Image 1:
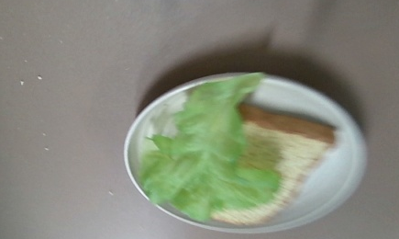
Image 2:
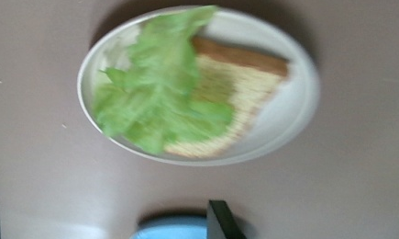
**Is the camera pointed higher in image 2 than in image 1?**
no

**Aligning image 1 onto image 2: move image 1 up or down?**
up

